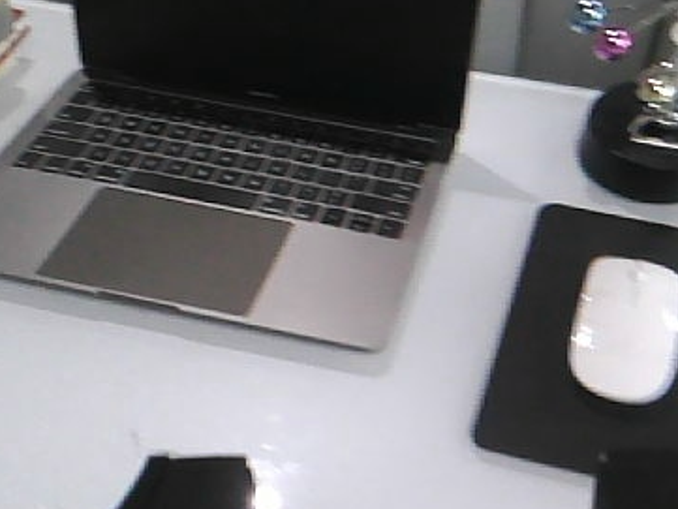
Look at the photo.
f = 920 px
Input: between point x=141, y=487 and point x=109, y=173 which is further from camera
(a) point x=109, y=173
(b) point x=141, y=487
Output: a
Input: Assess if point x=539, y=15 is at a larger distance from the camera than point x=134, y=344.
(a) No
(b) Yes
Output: b
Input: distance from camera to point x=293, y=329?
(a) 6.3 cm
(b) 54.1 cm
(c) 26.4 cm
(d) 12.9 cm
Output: b
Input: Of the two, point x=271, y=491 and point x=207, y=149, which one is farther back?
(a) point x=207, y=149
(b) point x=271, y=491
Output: a
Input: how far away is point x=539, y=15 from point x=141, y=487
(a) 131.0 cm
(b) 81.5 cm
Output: b
